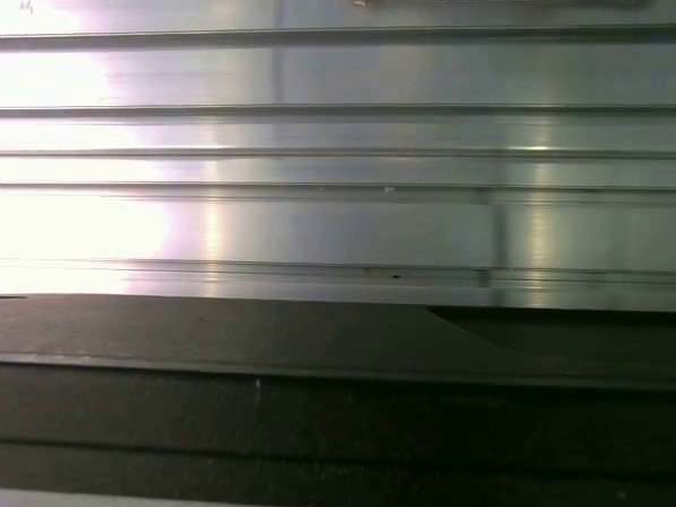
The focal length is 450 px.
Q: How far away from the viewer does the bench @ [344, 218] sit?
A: The camera is 23 centimeters from the bench @ [344, 218].
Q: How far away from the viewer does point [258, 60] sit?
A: The camera is 23 centimeters from point [258, 60].
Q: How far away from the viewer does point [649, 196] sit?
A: The camera is 22 centimeters from point [649, 196].
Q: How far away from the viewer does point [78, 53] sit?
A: The camera is 24 centimeters from point [78, 53].
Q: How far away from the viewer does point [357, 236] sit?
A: The camera is 23 centimeters from point [357, 236].
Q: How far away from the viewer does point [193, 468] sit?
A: The camera is 5 centimeters from point [193, 468].
